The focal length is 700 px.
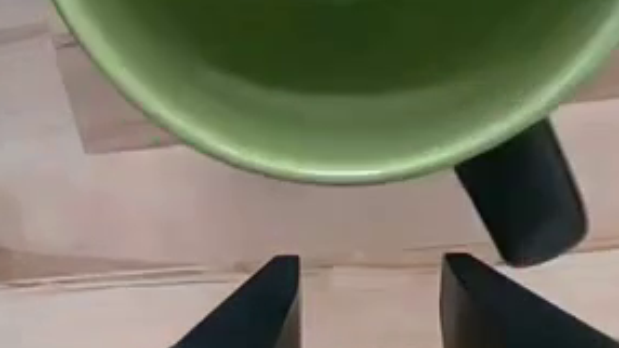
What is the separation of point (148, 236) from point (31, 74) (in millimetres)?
63

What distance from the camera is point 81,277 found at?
0.798 feet

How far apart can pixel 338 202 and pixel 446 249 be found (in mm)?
39

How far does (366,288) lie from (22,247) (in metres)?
0.12

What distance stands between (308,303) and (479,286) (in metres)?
0.15

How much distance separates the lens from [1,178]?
0.751 ft

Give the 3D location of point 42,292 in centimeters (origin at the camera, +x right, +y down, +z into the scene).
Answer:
(-9.4, 4.2, 24.7)

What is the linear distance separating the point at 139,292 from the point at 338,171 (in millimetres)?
161

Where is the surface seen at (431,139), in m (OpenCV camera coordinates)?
(0.018, -0.005, 0.103)

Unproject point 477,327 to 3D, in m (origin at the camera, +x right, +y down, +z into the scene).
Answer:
(0.021, 0.019, 0.088)

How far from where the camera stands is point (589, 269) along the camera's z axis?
22.7 cm

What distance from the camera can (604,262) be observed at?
226 millimetres

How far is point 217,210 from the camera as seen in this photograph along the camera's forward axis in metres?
0.23

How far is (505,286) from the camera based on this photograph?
9.3 centimetres

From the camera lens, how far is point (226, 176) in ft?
0.73

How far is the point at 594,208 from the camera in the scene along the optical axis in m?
0.22

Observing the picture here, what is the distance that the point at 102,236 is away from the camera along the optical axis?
23.5 centimetres

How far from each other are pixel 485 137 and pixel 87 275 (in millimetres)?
179
